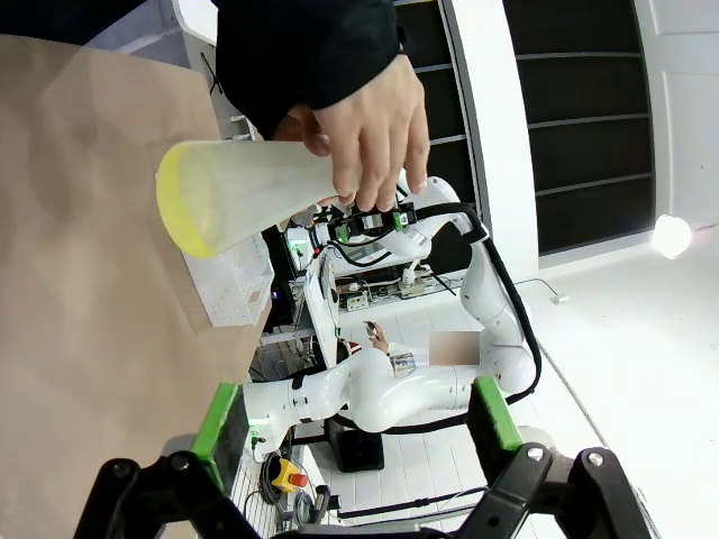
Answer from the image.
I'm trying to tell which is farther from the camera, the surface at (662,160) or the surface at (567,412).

the surface at (662,160)

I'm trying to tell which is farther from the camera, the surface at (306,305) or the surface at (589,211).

the surface at (589,211)

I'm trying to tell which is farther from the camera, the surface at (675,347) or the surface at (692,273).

the surface at (692,273)

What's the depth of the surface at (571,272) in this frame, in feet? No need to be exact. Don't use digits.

sixteen feet

